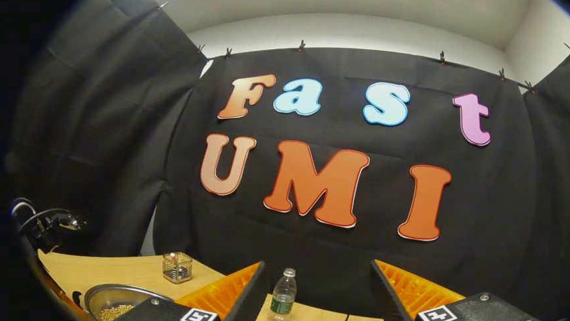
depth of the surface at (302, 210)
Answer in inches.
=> 29.7 in
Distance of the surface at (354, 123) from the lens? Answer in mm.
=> 778 mm
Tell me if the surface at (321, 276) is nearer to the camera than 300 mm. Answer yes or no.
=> no
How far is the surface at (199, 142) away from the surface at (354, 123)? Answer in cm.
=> 74.0 cm
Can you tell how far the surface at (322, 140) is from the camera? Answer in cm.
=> 80.4 cm
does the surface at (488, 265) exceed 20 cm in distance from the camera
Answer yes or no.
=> yes
